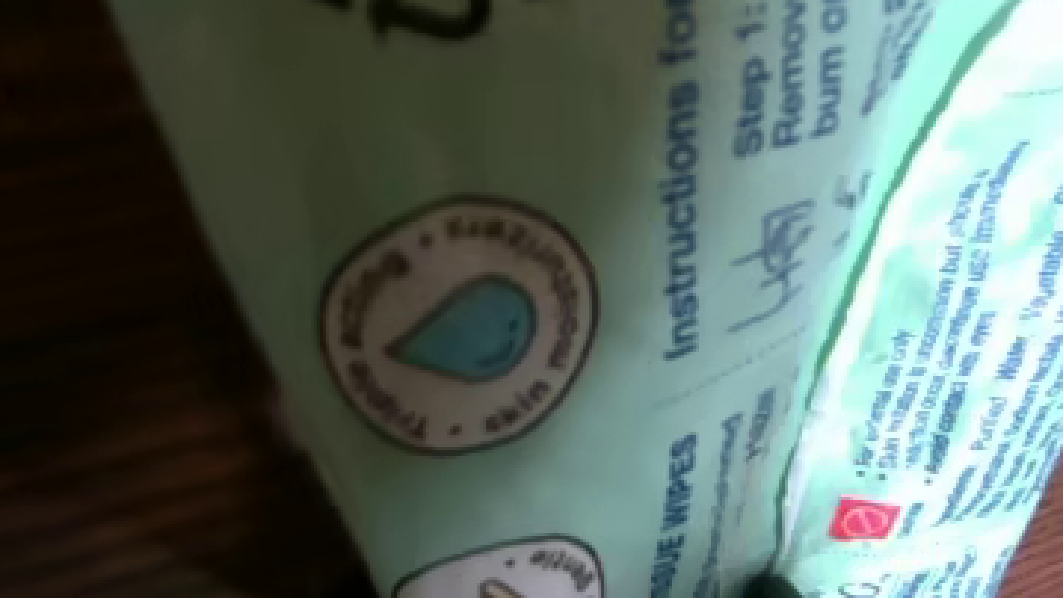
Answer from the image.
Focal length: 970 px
**Any idea how wide the small printed label at 460,294 is in meters? Round it.**
0.02

**distance camera the small printed label at 460,294
Report lengths in meters. Round it.**
0.06

**Along the viewing direction, how far away is the packet at 652,84 in meters? Round it.**
0.06

